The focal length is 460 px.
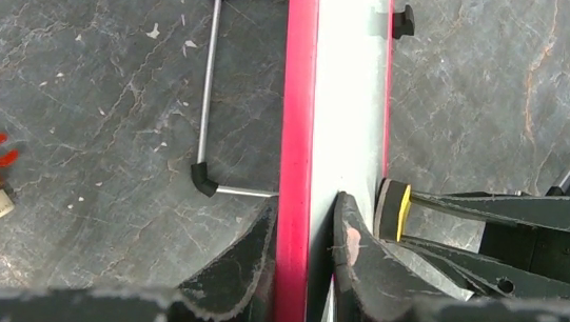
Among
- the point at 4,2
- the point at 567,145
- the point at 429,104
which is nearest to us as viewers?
the point at 4,2

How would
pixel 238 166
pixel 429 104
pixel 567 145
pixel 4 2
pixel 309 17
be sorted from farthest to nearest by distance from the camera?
1. pixel 567 145
2. pixel 429 104
3. pixel 238 166
4. pixel 4 2
5. pixel 309 17

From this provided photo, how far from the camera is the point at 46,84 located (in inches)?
11.09

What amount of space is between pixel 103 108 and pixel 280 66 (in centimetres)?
12.9

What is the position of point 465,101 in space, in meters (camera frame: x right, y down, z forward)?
(0.175, -0.058, 0.429)

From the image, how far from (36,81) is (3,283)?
0.119 metres

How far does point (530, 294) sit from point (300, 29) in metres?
0.230

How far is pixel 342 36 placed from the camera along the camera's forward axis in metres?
0.128

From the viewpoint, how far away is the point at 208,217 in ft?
1.055

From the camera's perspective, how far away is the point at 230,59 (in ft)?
1.083

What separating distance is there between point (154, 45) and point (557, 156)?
43.6 cm

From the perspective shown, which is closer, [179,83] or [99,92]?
[99,92]

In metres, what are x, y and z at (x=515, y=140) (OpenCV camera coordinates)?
(0.240, -0.021, 0.458)

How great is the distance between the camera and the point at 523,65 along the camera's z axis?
1.528 ft

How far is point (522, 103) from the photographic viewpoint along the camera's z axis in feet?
1.522

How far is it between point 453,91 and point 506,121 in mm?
78

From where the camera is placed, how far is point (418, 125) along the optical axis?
403 mm

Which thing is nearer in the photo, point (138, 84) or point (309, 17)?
point (309, 17)

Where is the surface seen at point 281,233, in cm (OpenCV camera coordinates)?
(0.0, 1.5, 9.8)

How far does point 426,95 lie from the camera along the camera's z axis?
0.407m

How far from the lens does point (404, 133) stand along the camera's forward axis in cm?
39.6

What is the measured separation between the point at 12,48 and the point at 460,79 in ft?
1.195

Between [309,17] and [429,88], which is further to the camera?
[429,88]
